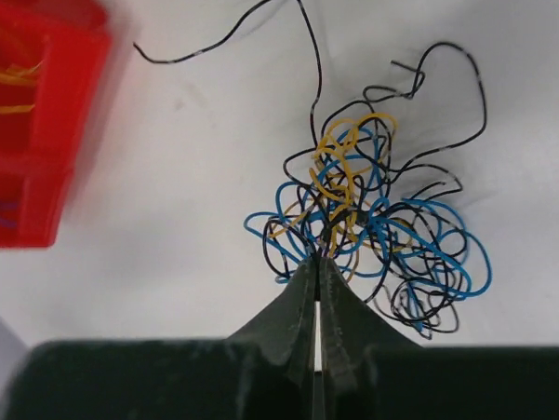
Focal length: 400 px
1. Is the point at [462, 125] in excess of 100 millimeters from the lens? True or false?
true
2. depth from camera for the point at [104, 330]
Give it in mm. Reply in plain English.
Seen from the camera, the point at [104, 330] lies at a depth of 503 millimeters.
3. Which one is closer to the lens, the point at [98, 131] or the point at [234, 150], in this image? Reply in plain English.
Depth-wise, of the point at [98, 131] and the point at [234, 150], the nearer is the point at [234, 150].
